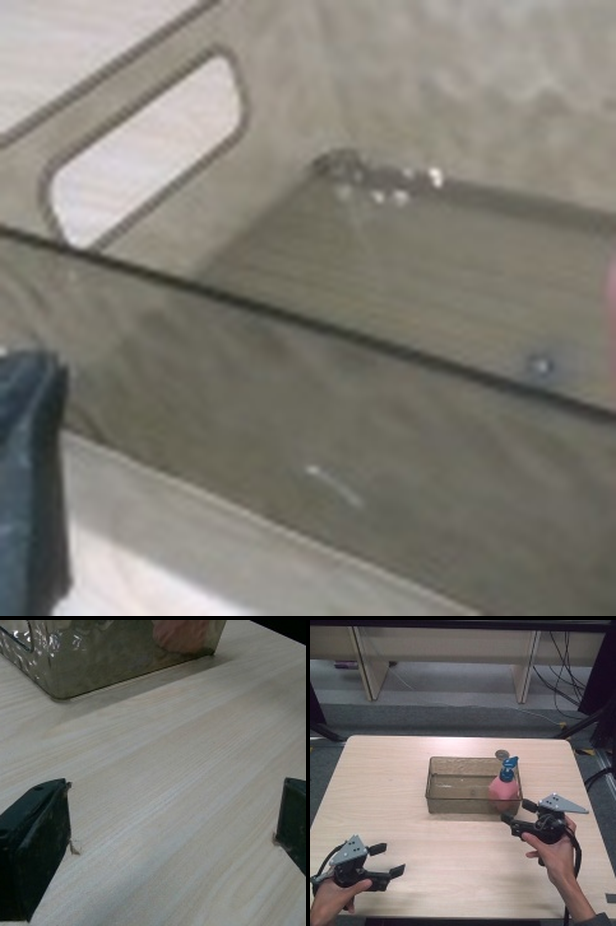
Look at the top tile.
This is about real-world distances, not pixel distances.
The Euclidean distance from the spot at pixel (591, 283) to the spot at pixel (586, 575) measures 0.136 m.
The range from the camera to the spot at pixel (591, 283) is 0.330 m.
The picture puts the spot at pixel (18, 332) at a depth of 0.306 m.
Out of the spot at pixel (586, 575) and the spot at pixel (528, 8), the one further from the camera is the spot at pixel (528, 8).
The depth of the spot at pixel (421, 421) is 0.212 m.
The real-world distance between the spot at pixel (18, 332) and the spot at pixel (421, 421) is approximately 0.136 m.
